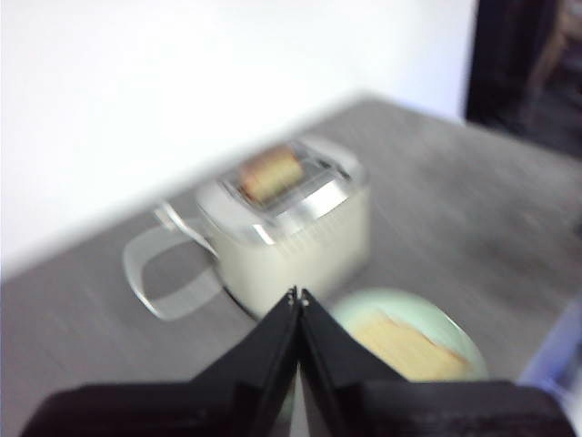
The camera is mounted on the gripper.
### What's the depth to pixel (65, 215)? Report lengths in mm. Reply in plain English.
It's roughly 841 millimetres from the lens.

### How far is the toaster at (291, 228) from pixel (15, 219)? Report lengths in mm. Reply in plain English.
It's about 566 millimetres.

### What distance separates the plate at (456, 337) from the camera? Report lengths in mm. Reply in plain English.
It's roughly 593 millimetres from the lens.

